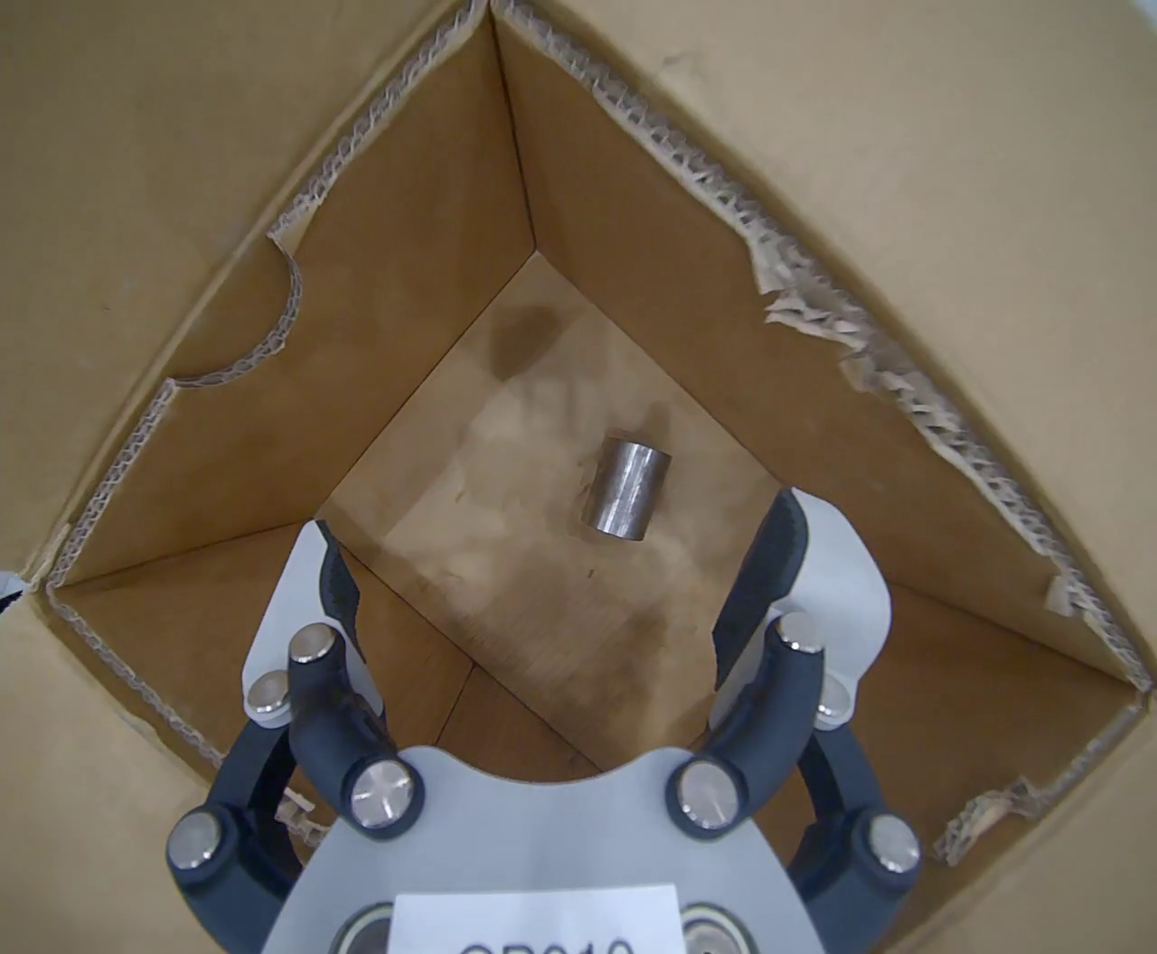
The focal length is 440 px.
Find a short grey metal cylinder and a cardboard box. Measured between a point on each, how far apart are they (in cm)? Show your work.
Short grey metal cylinder: pixel (628, 478), depth ≈ 23.9 cm
Cardboard box: pixel (472, 239), depth ≈ 19.1 cm
Offset in the image plane ≈ 13.1 cm
Depth offset = 23.9 - 19.1 = 4.8 cm
Distance = √(offset in the image plane² + depth offset²) = √(13.1² + 4.8²) = 14.0 cm
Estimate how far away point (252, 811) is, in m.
0.071
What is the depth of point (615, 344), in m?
0.260
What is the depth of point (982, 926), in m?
0.122
